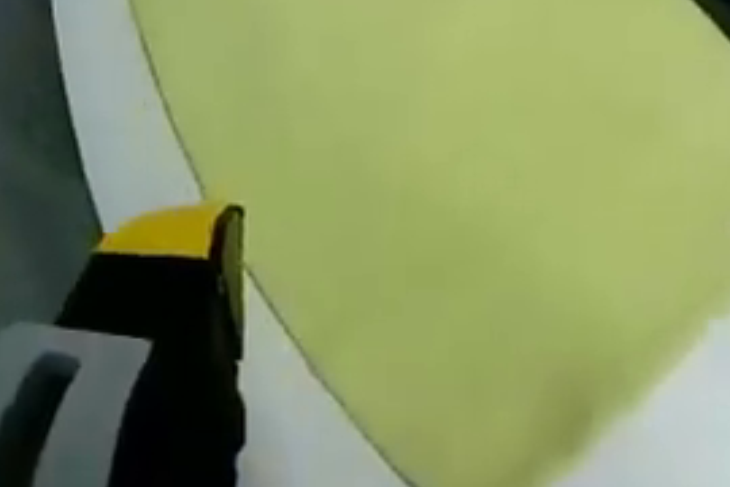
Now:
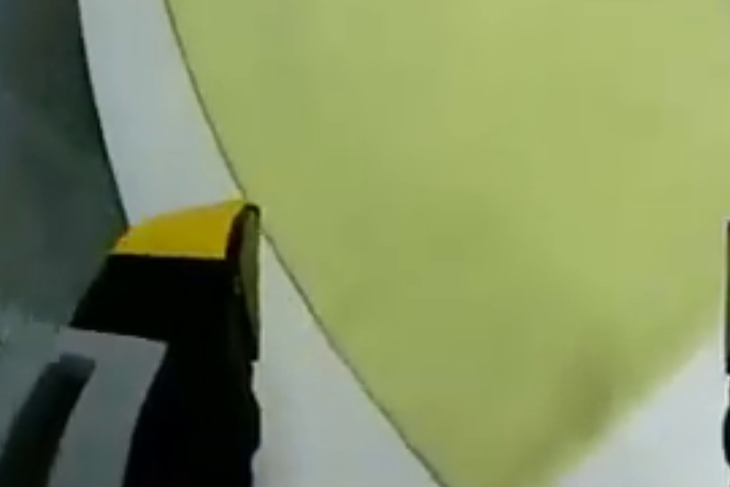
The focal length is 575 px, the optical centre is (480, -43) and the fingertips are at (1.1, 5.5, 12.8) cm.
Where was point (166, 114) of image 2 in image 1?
[141, 141]
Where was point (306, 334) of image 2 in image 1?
[286, 357]
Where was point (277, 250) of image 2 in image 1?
[254, 273]
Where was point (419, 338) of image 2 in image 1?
[398, 359]
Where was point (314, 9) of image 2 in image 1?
[286, 36]
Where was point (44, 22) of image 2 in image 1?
[22, 55]
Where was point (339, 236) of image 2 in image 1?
[315, 259]
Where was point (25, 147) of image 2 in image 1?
[5, 176]
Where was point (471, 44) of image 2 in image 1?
[441, 67]
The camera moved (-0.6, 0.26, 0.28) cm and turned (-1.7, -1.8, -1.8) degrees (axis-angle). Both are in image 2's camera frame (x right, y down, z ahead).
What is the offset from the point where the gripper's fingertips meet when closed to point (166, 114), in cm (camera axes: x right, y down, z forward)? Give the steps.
In image 1: (141, 141)
Lens distortion: too large to triangulate
Depth ~ 17.8 cm
Right of the camera ~ -11.3 cm
Down from the camera ~ 5.7 cm
Offset = (right, down, depth) - fingertips = (-11.3, 5.7, 17.8) - (1.1, 5.5, 12.8) = (-12.4, 0.2, 5.0) cm
Between the fingers? no
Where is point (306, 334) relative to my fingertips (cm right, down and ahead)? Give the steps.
In image 1: (286, 357)
Lens distortion: too large to triangulate
Depth ~ 13.4 cm
Right of the camera ~ -5.0 cm
Down from the camera ~ 10.9 cm
Offset = (right, down, depth) - fingertips = (-5.0, 10.9, 13.4) - (1.1, 5.5, 12.8) = (-6.1, 5.4, 0.6) cm
Between the fingers? no
